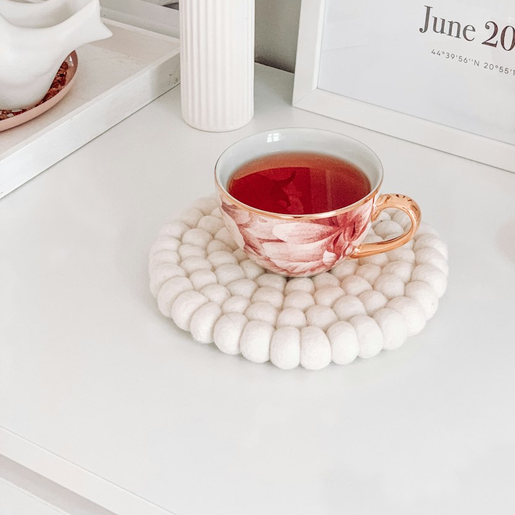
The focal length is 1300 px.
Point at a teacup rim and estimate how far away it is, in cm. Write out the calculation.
Pixel: (303, 214)
Edges: (214, 176), (382, 181)
Apparent span = sqrt((382 - 214)^2 + (181 - 176)^2) = 168 px
True span: about 11.1 cm
Depth = focal length * true span / apparent span = 1300 * 11.1 / 168 = 85.9 cm
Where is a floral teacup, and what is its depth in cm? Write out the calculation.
Pixel: (315, 229)
Edges: (218, 193), (417, 226)
Apparent span = sqrt((417 - 218)^2 + (226 - 193)^2) = 202 px
True span: about 13.7 cm
Depth = focal length * true span / apparent span = 1300 * 13.7 / 202 = 88.2 cm
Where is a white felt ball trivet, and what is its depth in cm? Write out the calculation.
Pixel: (295, 303)
Edges: (152, 285), (438, 303)
Apparent span = sqrt((438 - 152)^2 + (303 - 285)^2) = 287 px
True span: about 19.6 cm
Depth = focal length * true span / apparent span = 1300 * 19.6 / 287 = 88.8 cm
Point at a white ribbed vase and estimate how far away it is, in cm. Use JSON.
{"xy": [216, 31], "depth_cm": 107.9}
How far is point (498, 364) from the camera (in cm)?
86.5
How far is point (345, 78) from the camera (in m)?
1.134
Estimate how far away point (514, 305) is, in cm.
91.7
